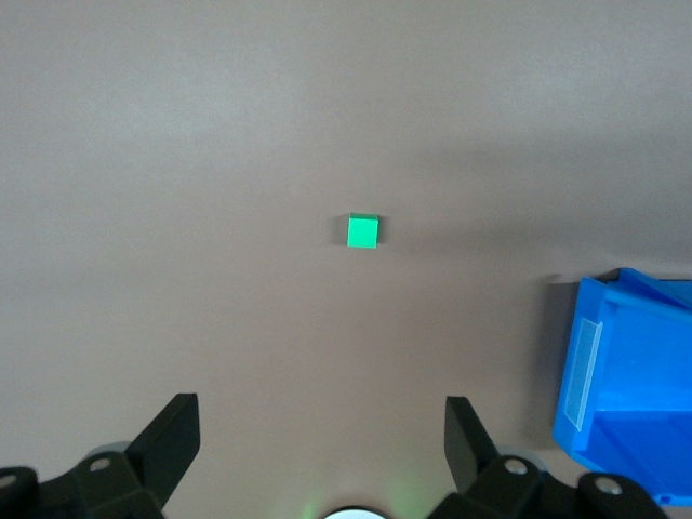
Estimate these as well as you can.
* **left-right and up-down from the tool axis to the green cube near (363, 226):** right: 0.03 m, up: 0.08 m
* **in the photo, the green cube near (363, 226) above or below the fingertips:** above
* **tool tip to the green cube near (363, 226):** 0.36 m
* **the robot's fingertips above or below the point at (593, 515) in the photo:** above
